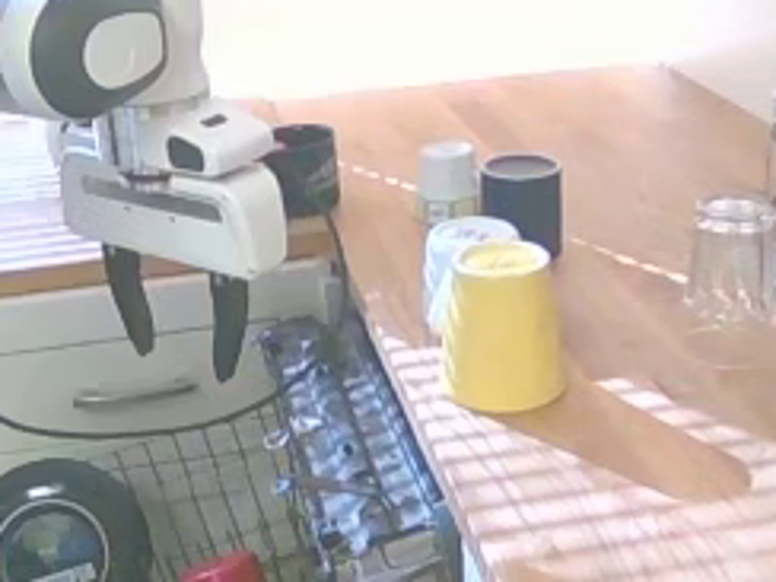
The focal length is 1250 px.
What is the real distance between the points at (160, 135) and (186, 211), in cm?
6.5
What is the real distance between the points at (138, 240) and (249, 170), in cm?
12.0
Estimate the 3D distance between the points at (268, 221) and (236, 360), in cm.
13.4
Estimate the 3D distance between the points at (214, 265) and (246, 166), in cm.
7.8
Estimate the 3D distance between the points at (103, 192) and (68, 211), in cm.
4.6
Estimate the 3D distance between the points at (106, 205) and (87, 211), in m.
0.024
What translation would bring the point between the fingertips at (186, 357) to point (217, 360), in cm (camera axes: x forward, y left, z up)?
-3.8, -3.0, 0.0
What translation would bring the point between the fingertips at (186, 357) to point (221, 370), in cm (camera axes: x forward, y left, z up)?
-3.6, -3.2, -0.7
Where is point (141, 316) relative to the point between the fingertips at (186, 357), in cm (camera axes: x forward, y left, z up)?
0.7, 3.6, 3.2
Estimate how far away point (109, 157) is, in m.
0.883
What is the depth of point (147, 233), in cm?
92.7
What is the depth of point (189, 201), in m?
0.893
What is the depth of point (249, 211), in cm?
86.2
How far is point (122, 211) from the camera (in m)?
0.936
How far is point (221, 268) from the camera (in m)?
0.905
